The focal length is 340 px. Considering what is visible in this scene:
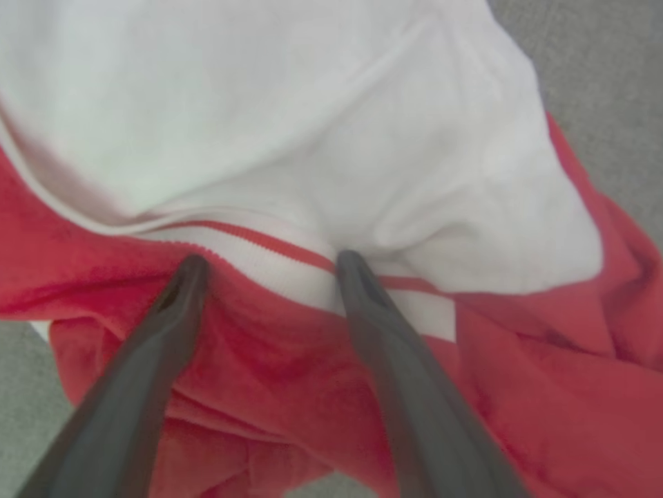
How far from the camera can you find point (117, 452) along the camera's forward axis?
0.052m

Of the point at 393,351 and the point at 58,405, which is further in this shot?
the point at 58,405

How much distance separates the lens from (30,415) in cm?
10.2

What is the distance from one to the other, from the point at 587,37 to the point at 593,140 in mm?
32

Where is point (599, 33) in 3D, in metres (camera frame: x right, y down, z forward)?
(0.084, -0.068, 0.109)

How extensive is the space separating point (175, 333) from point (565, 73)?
13.5 centimetres

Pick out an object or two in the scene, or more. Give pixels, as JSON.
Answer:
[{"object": "garment", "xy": [291, 137]}]

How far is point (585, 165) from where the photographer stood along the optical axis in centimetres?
11.3

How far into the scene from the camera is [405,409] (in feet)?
0.215

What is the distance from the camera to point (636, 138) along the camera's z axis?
4.53 inches

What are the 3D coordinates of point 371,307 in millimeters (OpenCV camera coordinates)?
(9, 14, 83)

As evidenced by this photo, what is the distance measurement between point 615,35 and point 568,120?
0.108 ft

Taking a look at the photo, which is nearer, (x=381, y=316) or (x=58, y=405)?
(x=381, y=316)

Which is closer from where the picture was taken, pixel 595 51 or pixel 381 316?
pixel 381 316

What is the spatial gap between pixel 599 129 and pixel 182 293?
0.135 metres

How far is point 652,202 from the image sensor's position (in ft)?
0.387

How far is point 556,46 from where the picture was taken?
10.7 cm

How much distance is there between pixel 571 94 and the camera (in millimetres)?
110
